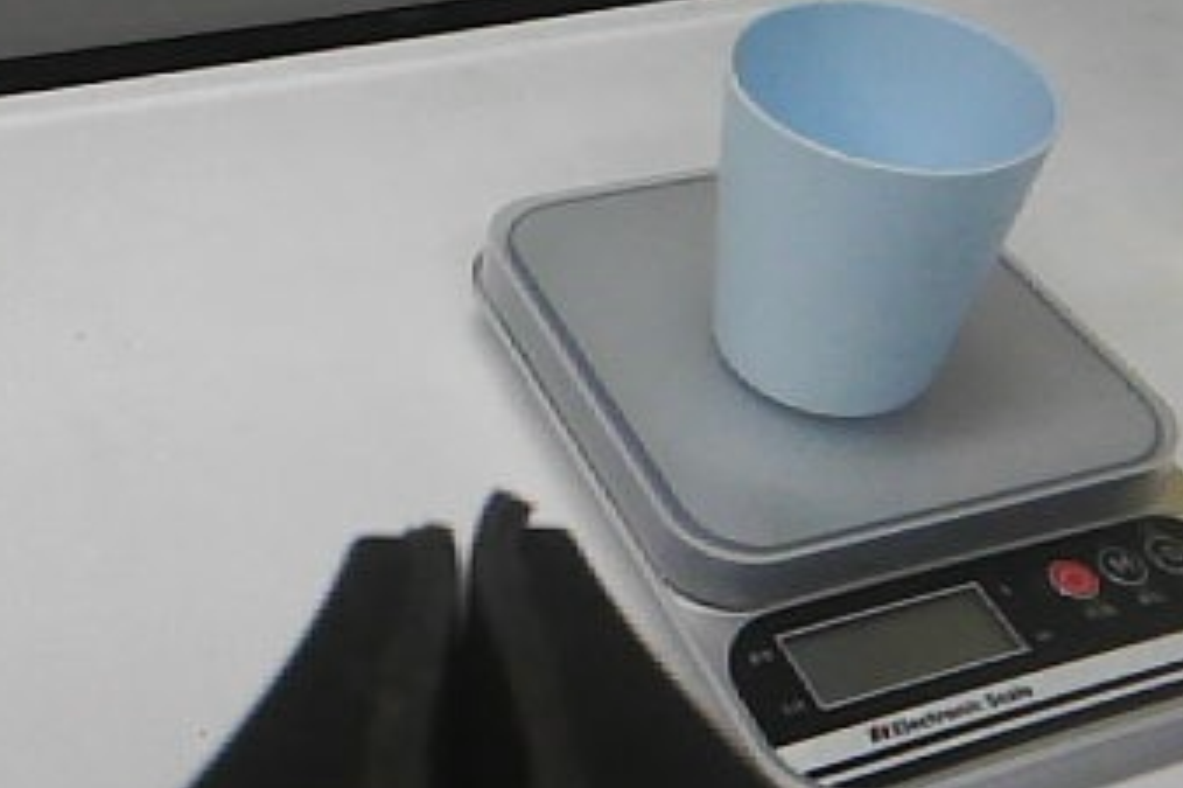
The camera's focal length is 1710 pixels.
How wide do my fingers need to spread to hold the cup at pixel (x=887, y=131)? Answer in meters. about 0.067 meters
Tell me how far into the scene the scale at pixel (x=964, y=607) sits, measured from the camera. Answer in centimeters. about 39.5 centimeters
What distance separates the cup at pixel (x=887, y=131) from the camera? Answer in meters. about 0.431 meters
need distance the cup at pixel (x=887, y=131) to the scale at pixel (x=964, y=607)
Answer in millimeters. about 117 millimeters
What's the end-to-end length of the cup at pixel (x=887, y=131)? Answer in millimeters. about 100 millimeters
